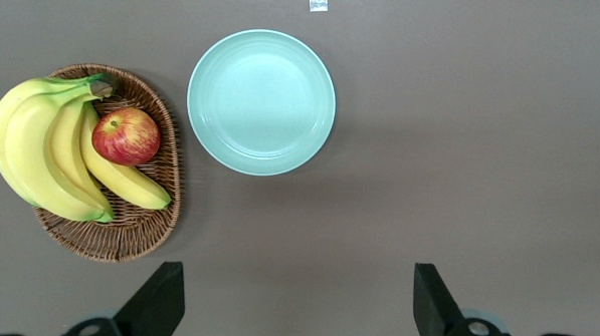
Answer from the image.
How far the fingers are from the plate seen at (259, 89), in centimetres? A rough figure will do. About 40 cm from the plate seen at (259, 89).
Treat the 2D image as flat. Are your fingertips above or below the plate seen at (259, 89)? In the 2D image, the fingertips are below the plate seen at (259, 89).
